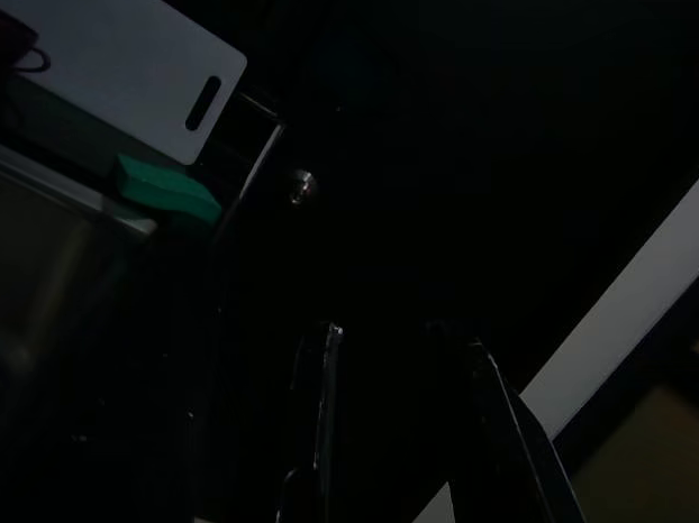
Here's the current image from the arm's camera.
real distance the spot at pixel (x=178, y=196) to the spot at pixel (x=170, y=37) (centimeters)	26.2
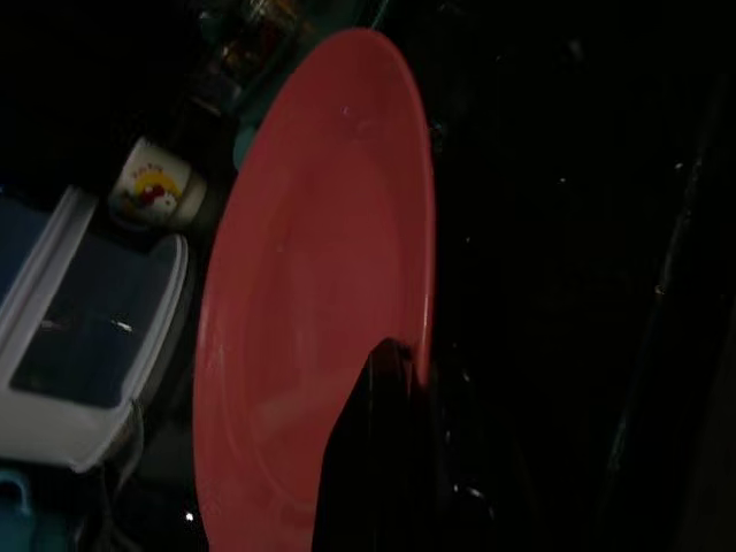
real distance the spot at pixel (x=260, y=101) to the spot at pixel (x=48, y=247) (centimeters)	19.9
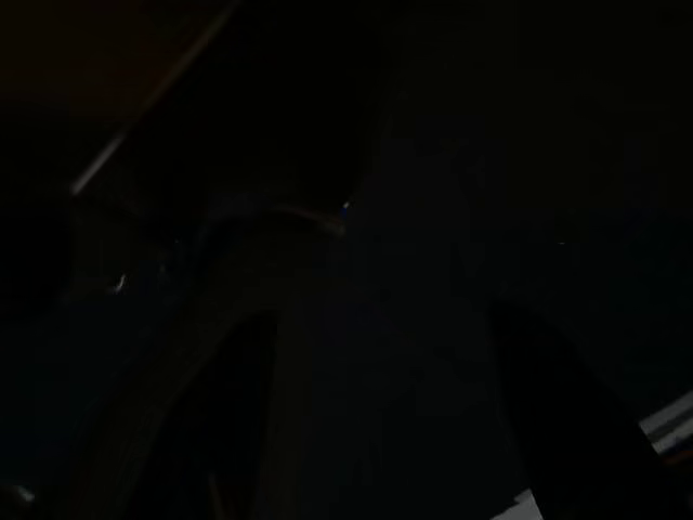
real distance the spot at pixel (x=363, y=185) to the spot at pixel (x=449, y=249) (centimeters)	13.2
